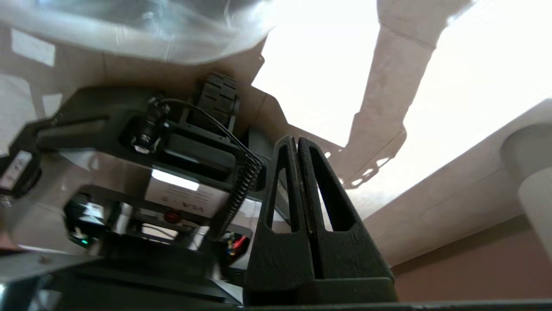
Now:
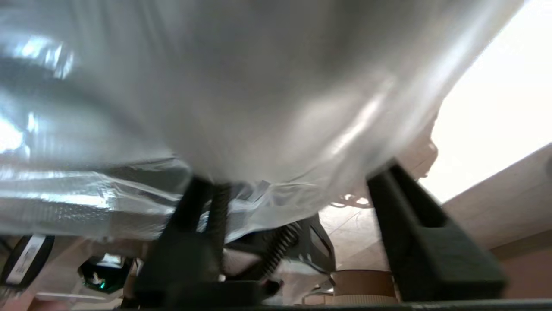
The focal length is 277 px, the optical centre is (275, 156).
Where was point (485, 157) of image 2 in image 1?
[447, 139]
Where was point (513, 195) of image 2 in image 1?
[474, 181]
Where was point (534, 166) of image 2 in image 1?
[490, 151]
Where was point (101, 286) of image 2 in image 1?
[82, 241]
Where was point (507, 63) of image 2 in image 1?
[458, 44]
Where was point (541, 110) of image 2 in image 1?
[491, 93]
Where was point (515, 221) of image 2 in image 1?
[478, 210]
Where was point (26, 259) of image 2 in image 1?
[15, 169]
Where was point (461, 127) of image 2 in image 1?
[423, 106]
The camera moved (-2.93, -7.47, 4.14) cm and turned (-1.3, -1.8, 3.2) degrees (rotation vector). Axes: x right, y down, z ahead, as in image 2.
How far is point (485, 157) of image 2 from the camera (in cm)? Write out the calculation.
In image 1: (447, 139)
Lens distortion: small
With the camera's turn undone = (447, 139) rotated by (1.3, 1.8, -3.2) degrees = (458, 122)
Shift in y = 122 − 157 = -35 px
Pixels from centre = 122 − 156 = -34 px
Depth = (focal length × move down − pixels from centre × move ahead) / shift = (277 × (-7.47) − (-34) × 4.14) / (-35) = (-2069.19 − (-140.76)) / (-35) = -1928.43 / (-35) = 55.1 cm
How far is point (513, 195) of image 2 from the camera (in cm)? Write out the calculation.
In image 1: (474, 181)
Lens distortion: too large to triangulate
Depth ≈ 65.1 cm
